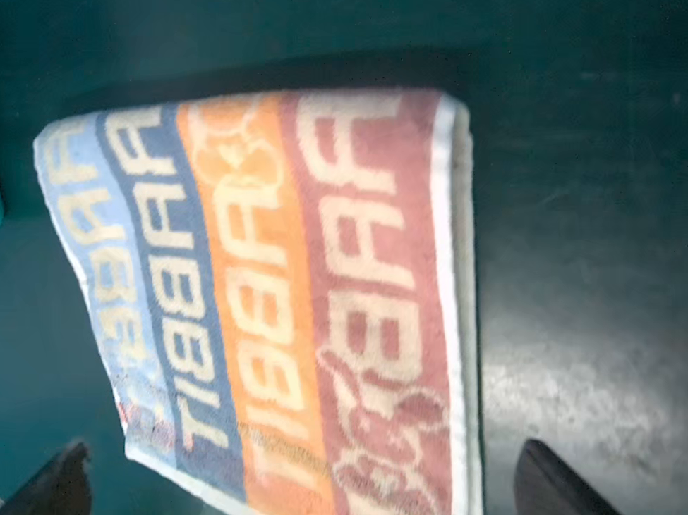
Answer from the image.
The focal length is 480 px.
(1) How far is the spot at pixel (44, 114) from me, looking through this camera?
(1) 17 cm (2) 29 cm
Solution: (2)
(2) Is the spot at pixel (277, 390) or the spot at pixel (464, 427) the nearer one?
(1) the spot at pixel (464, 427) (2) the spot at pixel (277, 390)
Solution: (1)
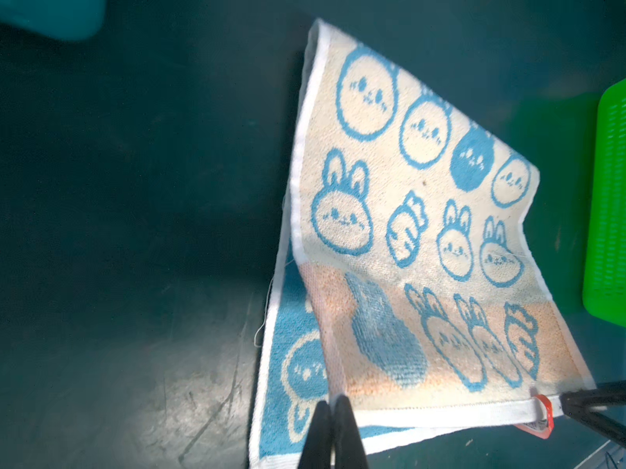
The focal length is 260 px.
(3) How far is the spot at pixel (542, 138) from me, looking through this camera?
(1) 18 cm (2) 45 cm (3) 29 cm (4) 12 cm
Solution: (3)
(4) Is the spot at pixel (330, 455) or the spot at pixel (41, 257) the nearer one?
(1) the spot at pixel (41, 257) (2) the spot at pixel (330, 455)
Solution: (2)
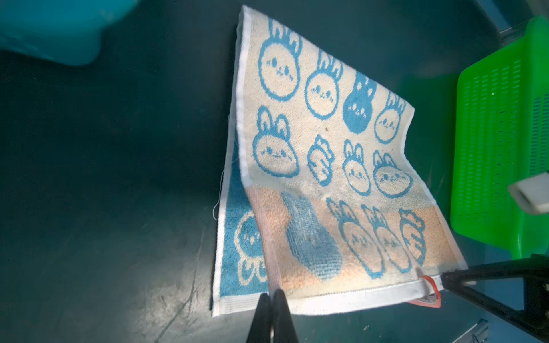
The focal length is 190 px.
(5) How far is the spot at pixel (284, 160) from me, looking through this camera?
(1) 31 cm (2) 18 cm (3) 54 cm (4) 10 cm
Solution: (2)
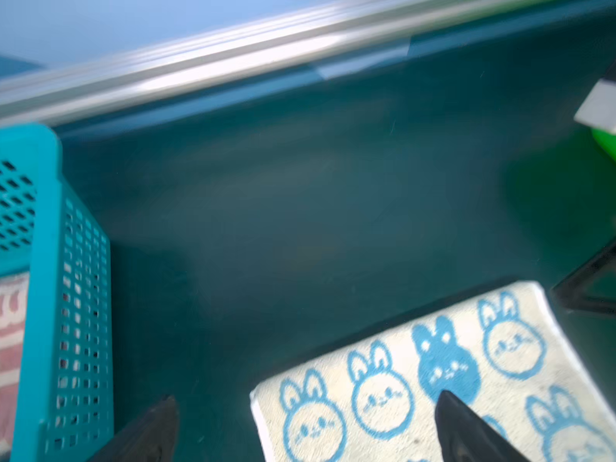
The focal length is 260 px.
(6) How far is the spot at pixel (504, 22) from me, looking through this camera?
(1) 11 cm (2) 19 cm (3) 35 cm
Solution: (3)
